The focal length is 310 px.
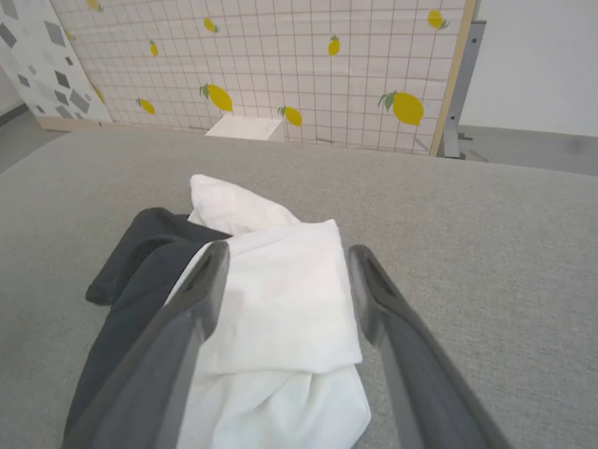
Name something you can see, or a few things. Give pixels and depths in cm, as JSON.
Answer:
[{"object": "garment", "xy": [278, 305], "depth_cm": 20.4}]

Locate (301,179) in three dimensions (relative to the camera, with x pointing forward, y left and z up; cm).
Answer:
(39.5, -0.4, 5.8)

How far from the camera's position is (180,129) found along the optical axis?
45.76 inches

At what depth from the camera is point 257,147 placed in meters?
0.468

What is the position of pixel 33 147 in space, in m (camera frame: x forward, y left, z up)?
(1.346, 1.260, 0.367)

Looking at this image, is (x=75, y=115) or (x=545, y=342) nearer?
(x=545, y=342)

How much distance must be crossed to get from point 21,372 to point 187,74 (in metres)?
0.978

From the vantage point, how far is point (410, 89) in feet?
2.675

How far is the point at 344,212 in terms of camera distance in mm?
342

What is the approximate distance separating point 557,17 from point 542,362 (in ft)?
3.085

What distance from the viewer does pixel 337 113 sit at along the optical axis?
92.3 cm

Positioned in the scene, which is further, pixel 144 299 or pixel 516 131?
pixel 516 131

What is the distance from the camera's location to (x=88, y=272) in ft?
1.008

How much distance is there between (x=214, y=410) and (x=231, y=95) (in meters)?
0.989

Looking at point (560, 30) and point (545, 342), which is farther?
point (560, 30)

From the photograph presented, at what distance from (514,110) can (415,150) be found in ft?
1.066

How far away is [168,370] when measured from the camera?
6.5 cm

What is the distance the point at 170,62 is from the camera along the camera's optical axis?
97.3 centimetres
